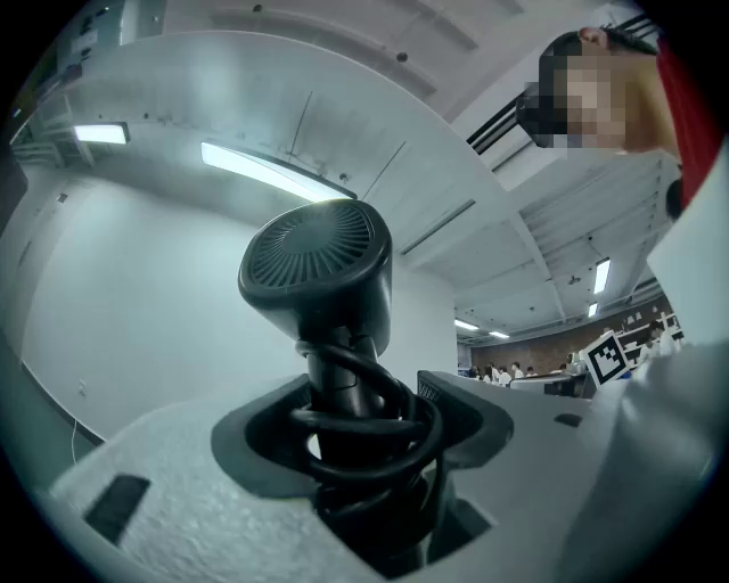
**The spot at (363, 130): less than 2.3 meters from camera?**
Yes.

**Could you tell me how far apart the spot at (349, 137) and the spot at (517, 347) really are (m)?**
7.01 meters.

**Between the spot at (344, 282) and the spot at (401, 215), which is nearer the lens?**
The spot at (344, 282).

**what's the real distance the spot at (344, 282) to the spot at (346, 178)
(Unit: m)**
1.61 meters.

